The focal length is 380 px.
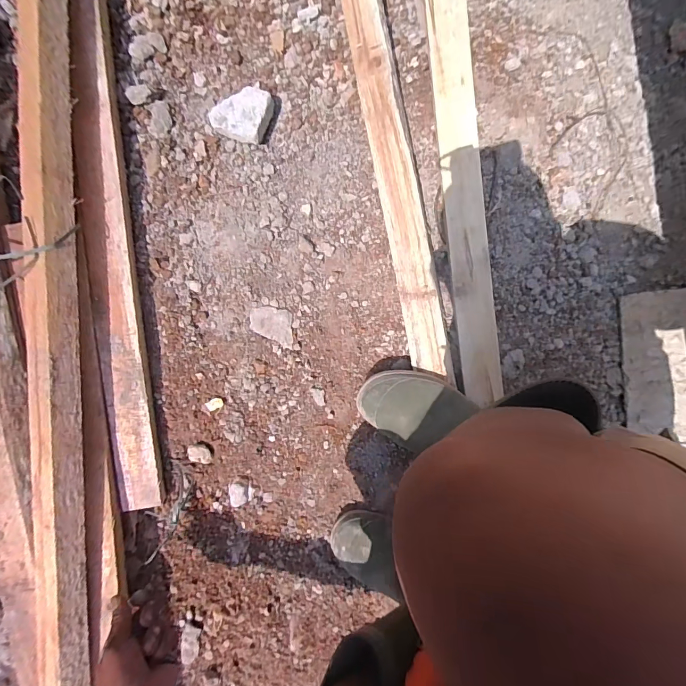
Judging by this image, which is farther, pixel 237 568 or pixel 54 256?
pixel 237 568

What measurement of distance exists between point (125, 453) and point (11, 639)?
1.123ft

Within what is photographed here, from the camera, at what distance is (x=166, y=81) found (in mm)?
574

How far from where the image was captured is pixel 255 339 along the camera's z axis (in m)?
0.589

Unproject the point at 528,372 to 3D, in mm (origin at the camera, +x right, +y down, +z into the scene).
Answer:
(303, 49, 624)

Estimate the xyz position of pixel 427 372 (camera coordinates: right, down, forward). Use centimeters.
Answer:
(12.5, 4.5, 56.6)

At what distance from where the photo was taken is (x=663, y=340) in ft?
2.042

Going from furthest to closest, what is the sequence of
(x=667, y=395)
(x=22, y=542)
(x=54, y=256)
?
1. (x=667, y=395)
2. (x=22, y=542)
3. (x=54, y=256)

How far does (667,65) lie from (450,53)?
1.266ft

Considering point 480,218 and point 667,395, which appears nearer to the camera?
point 480,218

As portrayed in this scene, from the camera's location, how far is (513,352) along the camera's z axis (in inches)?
23.99

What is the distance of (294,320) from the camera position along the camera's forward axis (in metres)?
0.587

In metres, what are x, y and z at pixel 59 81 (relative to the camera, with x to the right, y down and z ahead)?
(-0.360, -0.331, 0.471)

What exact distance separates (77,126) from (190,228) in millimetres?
184

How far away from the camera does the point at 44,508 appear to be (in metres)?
0.478

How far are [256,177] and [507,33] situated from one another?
0.463m

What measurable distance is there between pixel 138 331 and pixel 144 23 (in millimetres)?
465

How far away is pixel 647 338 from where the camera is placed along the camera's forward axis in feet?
2.050

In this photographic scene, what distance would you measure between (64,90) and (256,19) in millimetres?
300

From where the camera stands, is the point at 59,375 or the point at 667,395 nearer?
the point at 59,375

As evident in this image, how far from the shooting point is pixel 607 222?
2.050 feet

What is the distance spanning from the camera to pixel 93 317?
53.0cm

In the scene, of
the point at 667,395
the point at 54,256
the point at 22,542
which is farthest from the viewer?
the point at 667,395
